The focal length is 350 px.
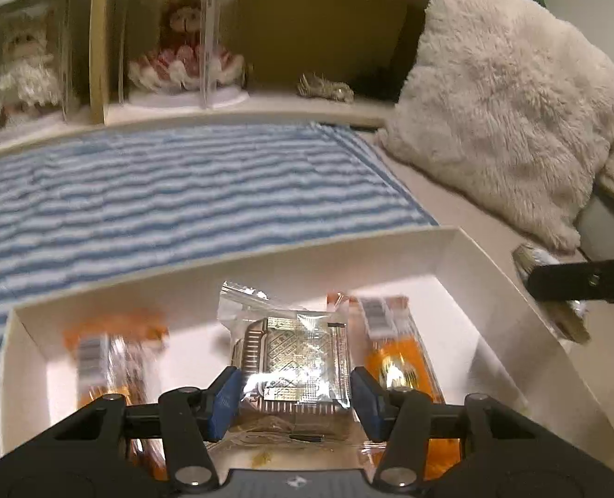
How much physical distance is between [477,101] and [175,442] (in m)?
0.490

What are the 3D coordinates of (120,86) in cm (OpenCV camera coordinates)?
(-27.1, -25.2, 42.3)

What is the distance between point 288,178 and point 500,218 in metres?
0.327

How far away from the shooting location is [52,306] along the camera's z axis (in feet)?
0.476

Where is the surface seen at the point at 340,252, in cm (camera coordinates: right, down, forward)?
(2.2, 0.2, 23.1)

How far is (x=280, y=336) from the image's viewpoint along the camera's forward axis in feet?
0.486

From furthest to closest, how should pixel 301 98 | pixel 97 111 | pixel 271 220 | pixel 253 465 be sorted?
pixel 301 98
pixel 97 111
pixel 271 220
pixel 253 465

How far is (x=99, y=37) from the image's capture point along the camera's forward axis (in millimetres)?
296

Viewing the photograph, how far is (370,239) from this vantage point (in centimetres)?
23.8

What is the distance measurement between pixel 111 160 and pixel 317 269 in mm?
254

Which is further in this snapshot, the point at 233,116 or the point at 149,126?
the point at 233,116

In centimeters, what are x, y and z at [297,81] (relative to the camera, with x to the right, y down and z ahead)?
(-1.6, -35.3, 66.6)

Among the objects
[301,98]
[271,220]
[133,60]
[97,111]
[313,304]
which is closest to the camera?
[313,304]

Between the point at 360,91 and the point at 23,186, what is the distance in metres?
0.650

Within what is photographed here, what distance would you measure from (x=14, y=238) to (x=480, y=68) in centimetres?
55.4

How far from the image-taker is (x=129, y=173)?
1.003ft

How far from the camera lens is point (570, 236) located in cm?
43.2

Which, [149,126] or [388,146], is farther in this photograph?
[388,146]

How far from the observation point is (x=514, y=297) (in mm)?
230

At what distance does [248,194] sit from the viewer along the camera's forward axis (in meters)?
0.311

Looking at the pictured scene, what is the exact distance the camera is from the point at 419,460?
0.058 m

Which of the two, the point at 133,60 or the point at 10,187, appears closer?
the point at 10,187

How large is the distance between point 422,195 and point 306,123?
195 millimetres
